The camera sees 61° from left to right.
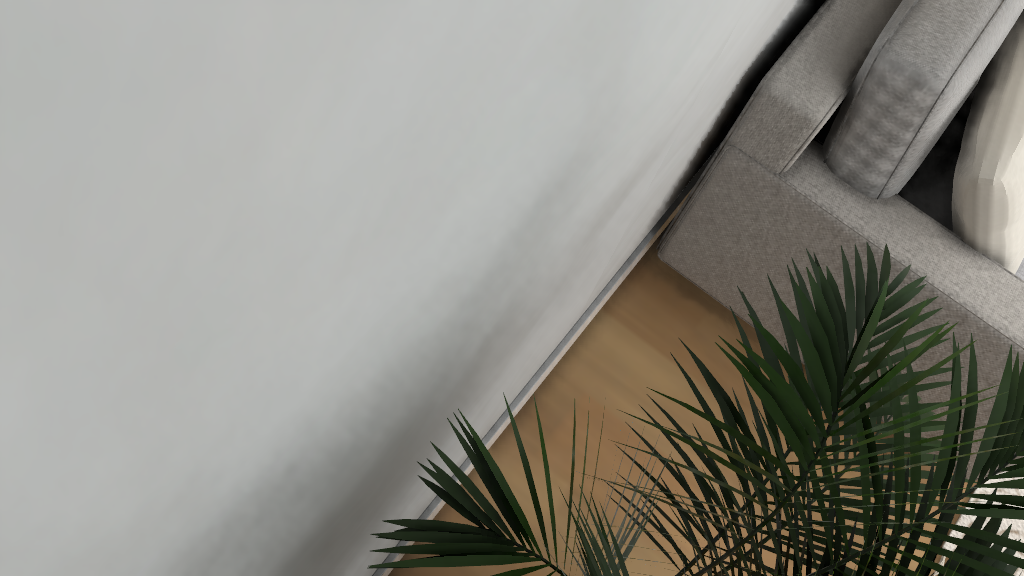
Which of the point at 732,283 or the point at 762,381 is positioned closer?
the point at 762,381

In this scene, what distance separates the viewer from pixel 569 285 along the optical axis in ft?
4.309

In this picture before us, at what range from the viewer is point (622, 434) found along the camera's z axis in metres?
1.981

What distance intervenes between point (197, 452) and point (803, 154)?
1441 millimetres

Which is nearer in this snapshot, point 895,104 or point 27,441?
point 27,441

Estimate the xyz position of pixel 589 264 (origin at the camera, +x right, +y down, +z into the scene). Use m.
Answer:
(0.121, -0.037, 1.363)

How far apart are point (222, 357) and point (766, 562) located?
1783mm

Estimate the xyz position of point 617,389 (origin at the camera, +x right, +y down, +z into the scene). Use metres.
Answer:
(0.244, 0.235, 2.022)

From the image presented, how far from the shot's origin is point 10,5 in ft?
0.538

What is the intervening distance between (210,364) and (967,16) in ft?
4.698

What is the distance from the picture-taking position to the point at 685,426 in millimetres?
2008

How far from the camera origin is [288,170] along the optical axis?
0.302m

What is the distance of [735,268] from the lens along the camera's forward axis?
6.206ft

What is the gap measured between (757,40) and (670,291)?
0.894 metres

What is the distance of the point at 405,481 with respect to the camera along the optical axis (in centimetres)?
115.7

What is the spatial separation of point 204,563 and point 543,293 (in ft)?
2.073

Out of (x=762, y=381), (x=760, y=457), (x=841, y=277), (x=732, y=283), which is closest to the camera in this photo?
(x=762, y=381)

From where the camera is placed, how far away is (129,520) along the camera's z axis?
1.278 feet

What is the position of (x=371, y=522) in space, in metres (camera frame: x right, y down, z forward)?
(-0.182, 0.303, 1.131)

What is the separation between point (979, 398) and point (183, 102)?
5.880ft

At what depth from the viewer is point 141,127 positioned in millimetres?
220

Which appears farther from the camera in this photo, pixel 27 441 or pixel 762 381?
pixel 762 381

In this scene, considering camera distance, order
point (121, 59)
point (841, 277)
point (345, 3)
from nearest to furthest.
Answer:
point (121, 59) → point (345, 3) → point (841, 277)
